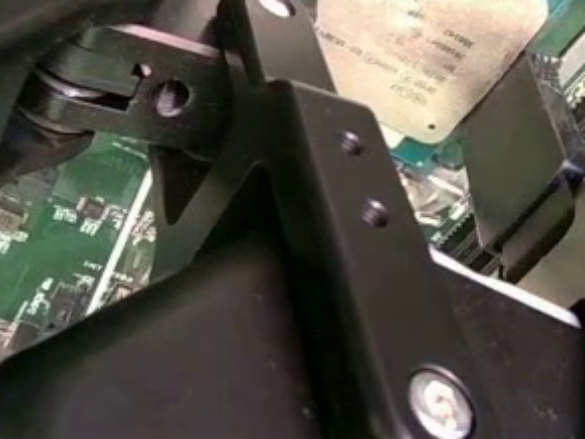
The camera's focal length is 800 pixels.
Input: Tell me how far into the scene the cpu at pixel 429,21 sits, measured from the camera. No need to be exact. Reply in plain English.
Output: Around 14 cm.
Input: Pixel 439,5 is how far from the camera? No need to be exact. Reply in plain English.
Output: The camera is 14 cm from pixel 439,5.
Input: Give me the direct distance from pixel 551,327 to pixel 439,5. No need to be exact. Reply in plain English.
Output: Best guess: 7 cm.
Input: What depth would a depth sensor at the camera report for pixel 561,325? No need to be exact. Reply in plain English.
Output: Pixel 561,325 sits about 9 cm away.
Input: Compute the norm of the vector from the cpu at pixel 429,21 to pixel 561,325. No need to be exact. Reply in plain English.
Output: 7 cm
Input: What's the z-distance of pixel 290,317 from the camera? No need to be exact. Reply in plain English.
Output: Somewhere near 8 cm.
